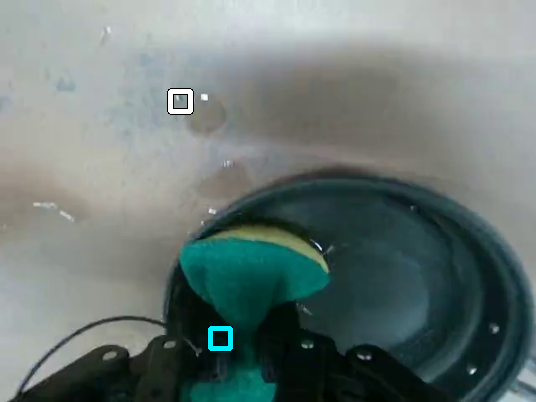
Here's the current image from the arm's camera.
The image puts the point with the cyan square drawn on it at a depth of 111 millimeters.
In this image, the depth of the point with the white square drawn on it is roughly 137 millimeters.
